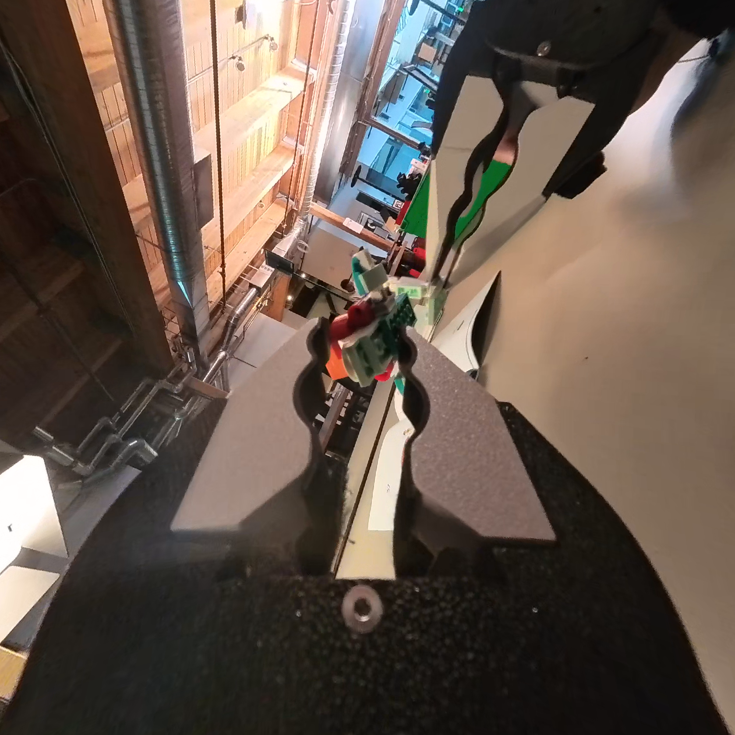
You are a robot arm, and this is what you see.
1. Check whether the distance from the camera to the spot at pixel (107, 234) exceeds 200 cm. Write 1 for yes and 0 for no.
1
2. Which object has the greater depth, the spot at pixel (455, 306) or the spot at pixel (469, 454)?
the spot at pixel (455, 306)
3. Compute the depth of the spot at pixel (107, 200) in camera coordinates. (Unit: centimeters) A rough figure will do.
261 cm
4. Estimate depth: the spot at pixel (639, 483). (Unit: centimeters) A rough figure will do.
13 cm
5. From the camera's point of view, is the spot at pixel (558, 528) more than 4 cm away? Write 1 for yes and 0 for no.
1
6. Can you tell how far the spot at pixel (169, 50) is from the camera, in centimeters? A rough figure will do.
213 cm
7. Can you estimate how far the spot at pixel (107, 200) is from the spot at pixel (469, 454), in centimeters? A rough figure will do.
347 cm
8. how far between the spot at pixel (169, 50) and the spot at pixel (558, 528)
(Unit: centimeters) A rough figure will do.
314 cm
